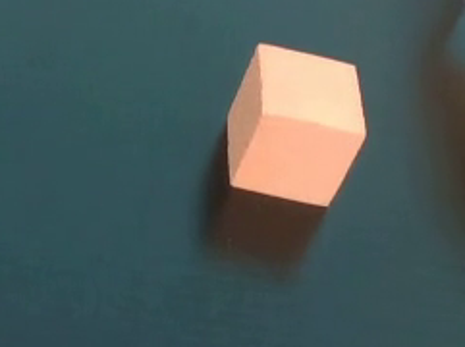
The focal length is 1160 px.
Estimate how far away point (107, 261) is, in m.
0.376
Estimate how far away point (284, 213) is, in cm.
41.4
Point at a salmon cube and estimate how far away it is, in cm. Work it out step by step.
Pixel: (296, 122)
Opposite edges: (279, 197), (312, 55)
Span in the image = √((312 − 279)² + (197 − 55)²) = 146 px
Real span ≈ 5.3 cm
Depth = focal length × real span / span in the image = 1160 × 5.3 / 146 = 42.1 cm
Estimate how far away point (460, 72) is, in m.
0.511
